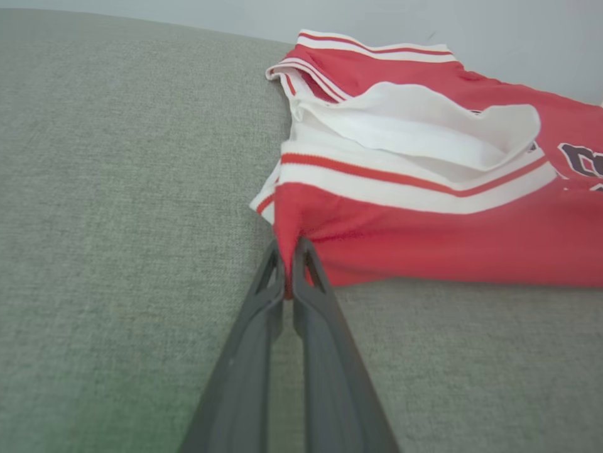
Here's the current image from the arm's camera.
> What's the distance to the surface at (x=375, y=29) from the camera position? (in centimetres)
47.1 centimetres
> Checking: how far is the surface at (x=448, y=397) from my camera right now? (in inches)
4.4 inches
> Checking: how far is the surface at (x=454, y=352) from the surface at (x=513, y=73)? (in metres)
0.605 metres
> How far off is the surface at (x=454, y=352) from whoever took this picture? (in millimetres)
122 millimetres
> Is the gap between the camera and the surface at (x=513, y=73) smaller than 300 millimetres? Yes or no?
No
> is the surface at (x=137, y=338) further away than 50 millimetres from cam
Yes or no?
Yes
